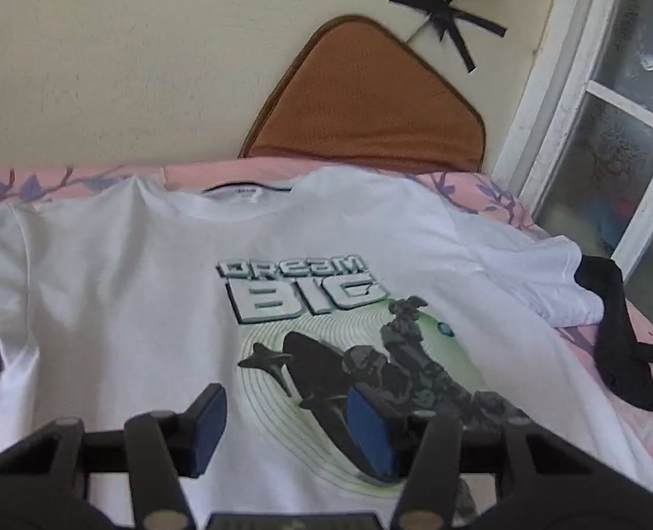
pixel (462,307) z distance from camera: 0.336 meters
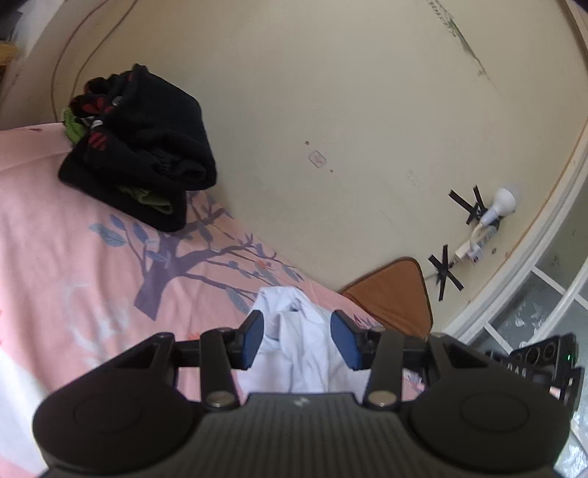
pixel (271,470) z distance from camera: 0.038 meters
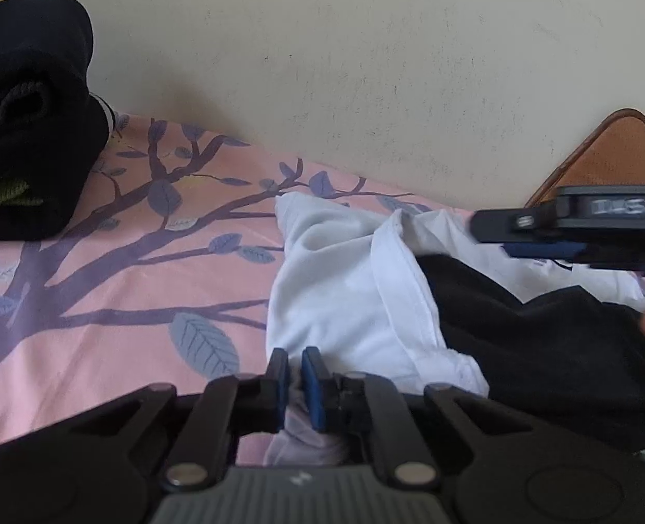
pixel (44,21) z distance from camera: 0.172 meters
